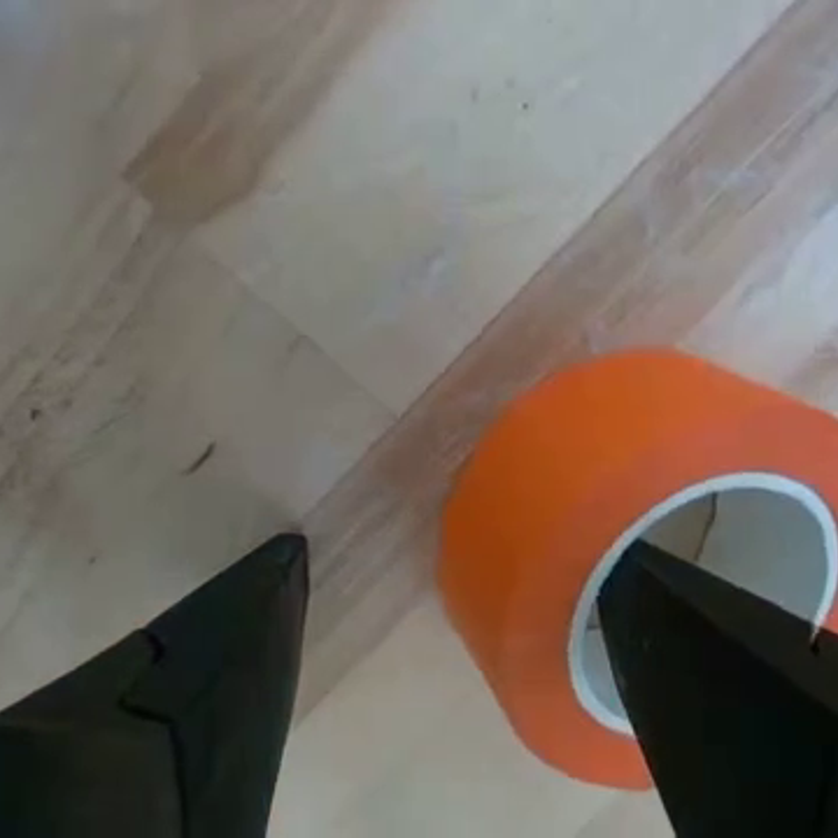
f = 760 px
wrist image vertical delta from the gripper axis to the orange tape roll at 527,524 (cm)	up: 1.2
sideways offset of the orange tape roll at 527,524 from fingertips (cm)	right: 0.9
